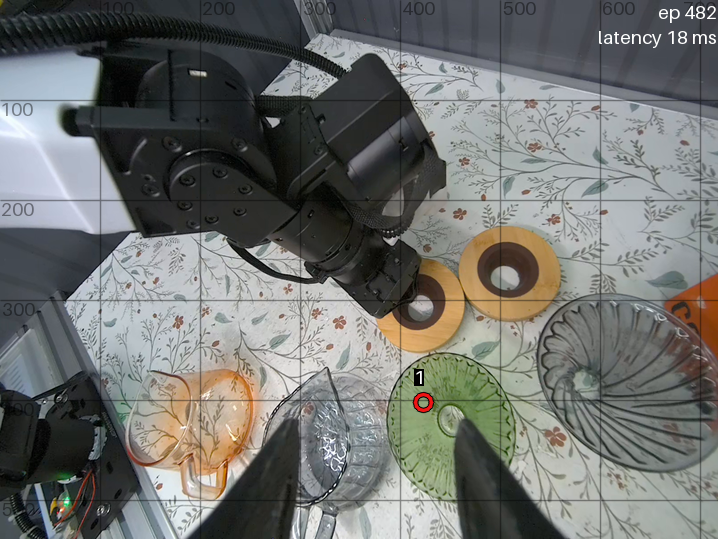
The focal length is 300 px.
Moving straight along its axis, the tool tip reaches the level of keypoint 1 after 0.131 meters.
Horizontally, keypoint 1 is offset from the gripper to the right.
